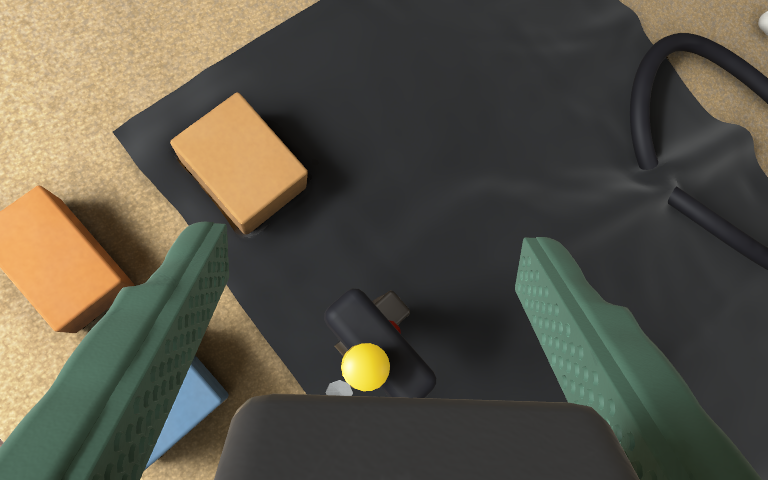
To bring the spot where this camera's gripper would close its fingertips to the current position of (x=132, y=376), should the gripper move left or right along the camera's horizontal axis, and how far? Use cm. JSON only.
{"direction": "left", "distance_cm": 4.0}

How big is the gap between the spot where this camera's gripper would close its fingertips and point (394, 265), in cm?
37.1

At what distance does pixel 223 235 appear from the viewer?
0.16 meters

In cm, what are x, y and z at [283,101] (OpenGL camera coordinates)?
(-9.2, 12.6, -54.9)

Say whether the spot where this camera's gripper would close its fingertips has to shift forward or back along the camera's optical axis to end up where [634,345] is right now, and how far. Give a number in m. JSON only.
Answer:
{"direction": "back", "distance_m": 0.051}

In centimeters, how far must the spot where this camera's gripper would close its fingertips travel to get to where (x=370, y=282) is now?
36.2

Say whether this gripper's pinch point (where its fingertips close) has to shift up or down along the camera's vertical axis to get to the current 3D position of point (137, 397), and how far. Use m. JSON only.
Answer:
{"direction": "down", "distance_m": 0.021}

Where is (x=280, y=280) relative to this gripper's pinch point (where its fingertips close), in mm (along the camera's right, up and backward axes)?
(-86, -30, -346)

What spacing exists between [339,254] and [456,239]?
109 millimetres

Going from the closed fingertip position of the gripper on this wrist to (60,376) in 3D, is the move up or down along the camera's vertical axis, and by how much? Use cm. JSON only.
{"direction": "down", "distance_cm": 1.8}

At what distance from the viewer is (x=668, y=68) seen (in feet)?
2.04

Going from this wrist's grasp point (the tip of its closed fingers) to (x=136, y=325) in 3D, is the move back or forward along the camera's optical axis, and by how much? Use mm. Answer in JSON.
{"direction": "back", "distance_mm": 55}

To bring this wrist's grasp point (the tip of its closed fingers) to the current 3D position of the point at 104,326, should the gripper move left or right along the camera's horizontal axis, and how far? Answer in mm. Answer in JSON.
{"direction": "left", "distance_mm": 50}

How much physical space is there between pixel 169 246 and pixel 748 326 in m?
0.55

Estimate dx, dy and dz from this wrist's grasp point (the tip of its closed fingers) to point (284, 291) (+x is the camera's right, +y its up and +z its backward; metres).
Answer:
(-0.083, -0.039, -0.348)

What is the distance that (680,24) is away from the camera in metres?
0.64

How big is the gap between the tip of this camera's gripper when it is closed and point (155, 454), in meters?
0.34

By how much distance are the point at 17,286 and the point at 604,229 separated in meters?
0.49

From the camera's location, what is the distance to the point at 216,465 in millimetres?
489

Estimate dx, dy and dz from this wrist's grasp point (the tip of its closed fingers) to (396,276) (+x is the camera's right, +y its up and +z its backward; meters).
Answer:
(0.014, -0.028, -0.370)
